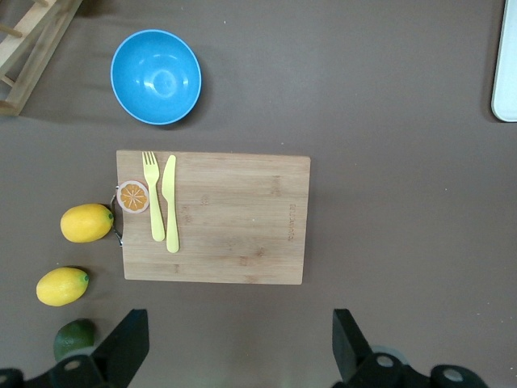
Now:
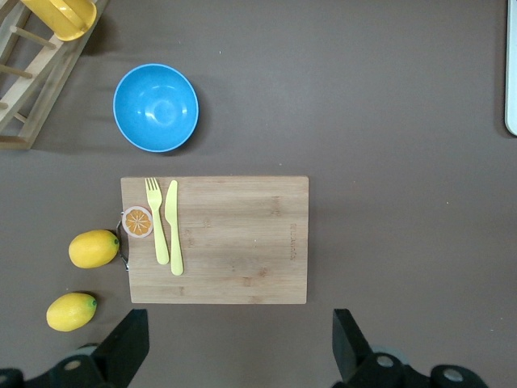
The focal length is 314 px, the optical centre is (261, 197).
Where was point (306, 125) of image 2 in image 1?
[311, 104]
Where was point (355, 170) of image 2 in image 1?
[358, 152]
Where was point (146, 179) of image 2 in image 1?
[143, 153]
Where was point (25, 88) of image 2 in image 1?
[14, 48]
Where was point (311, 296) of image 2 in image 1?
[307, 277]
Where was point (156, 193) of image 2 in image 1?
[153, 168]
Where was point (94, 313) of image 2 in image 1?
[85, 288]
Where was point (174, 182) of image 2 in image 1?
[172, 157]
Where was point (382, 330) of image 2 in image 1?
[374, 312]
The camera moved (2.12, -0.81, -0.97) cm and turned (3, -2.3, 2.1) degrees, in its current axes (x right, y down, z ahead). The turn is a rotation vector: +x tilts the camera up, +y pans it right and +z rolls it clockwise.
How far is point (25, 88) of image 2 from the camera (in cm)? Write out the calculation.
In image 1: (14, 48)
Lens distortion: small
Without the rotation = (14, 48) rotated by (-3, 2.3, -2.1) degrees = (34, 80)
Disparity in x = 34 - 25 = 9 px, too small to triangulate
Depth ≈ 46.6 cm
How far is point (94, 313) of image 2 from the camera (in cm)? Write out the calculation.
In image 1: (85, 288)
Lens distortion: small
Without the rotation = (85, 288) rotated by (-3, 2.3, -2.1) degrees = (102, 310)
Disparity in x = 102 - 94 = 8 px, too small to triangulate
Depth ≈ 57.7 cm
